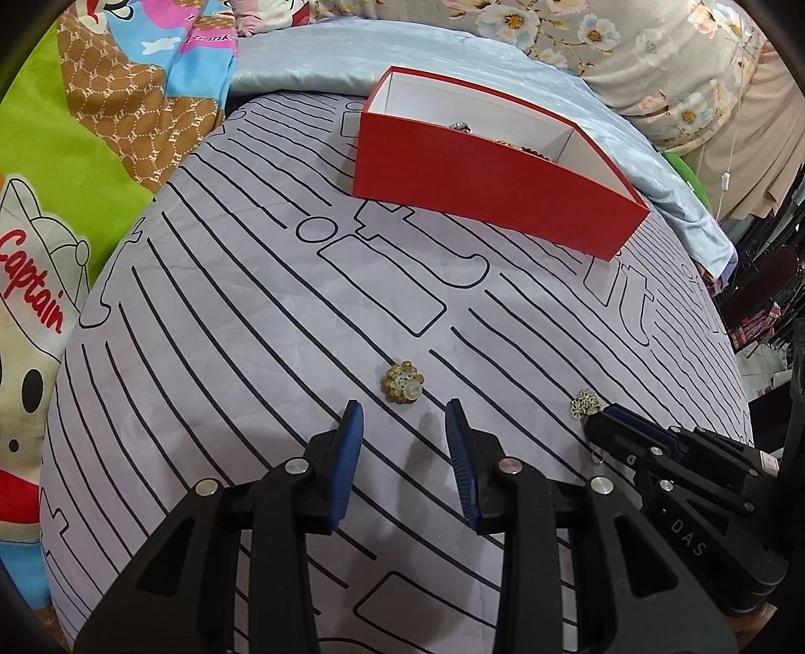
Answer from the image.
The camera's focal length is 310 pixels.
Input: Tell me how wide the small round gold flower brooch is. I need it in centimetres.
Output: 1.9 centimeters
